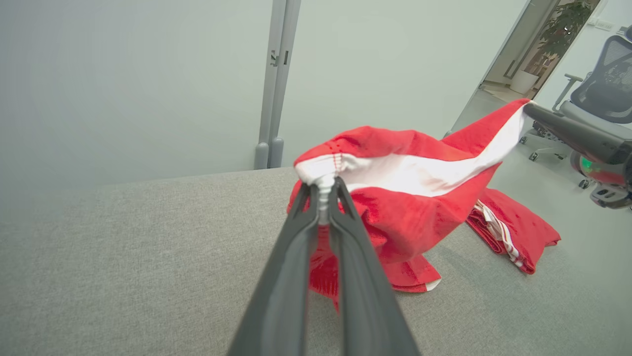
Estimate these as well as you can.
Find the depth of point (145, 204). Reply in plain English.
Approximately 30.3 cm.
Check the photo: how much farther is point (234, 140) than point (279, 12)? Reply in plain English.
Point (234, 140) is 13.3 cm farther back.
Point (493, 101) is how far from the camera? Reply in plain English.
About 313.5 cm from the camera.
What's the range from the camera to point (573, 56)? Reply in plain English.
I'd say 240.9 cm.
I'm trying to figure out if point (126, 312) or point (263, 112) is closer to the camera. Which? Reply in plain English.
Pretty sure it's point (126, 312).
